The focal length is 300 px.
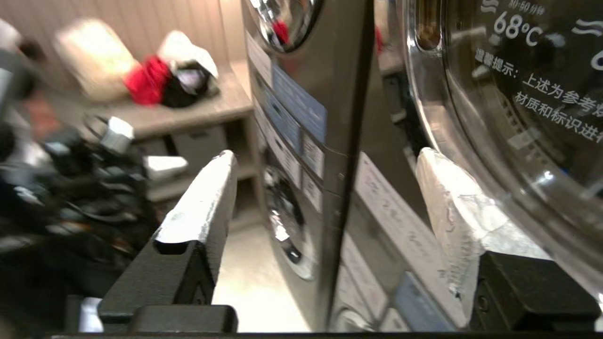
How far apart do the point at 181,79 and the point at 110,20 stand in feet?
1.38

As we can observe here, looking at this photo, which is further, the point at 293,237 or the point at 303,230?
the point at 293,237

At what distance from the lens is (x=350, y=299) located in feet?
2.57

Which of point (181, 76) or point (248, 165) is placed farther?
point (248, 165)

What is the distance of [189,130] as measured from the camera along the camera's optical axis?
1.41 m

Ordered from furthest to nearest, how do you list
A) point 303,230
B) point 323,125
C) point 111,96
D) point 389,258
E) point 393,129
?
1. point 111,96
2. point 303,230
3. point 323,125
4. point 389,258
5. point 393,129

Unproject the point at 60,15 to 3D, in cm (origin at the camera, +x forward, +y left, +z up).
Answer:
(124.0, 98.3, 62.5)

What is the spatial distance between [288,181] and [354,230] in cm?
42.2

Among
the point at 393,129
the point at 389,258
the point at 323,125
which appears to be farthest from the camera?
the point at 323,125

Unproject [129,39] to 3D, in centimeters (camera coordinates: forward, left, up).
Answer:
(139.6, 78.8, 59.4)

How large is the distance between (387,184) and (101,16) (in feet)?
4.80

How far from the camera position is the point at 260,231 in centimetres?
192.2

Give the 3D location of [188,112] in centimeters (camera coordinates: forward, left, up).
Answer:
(131.6, 49.0, 24.7)

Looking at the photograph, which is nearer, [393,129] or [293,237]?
[393,129]

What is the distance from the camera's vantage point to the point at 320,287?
1082 millimetres

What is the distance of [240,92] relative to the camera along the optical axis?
1443 mm

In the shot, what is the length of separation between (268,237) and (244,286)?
0.32 m

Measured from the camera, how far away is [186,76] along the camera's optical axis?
51.11 inches

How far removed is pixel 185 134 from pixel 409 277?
1221 millimetres

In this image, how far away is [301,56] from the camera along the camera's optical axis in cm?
65.2

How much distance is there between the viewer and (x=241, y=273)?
5.654ft

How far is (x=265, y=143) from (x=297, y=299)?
31.44 inches

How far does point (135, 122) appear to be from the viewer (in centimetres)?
118.5
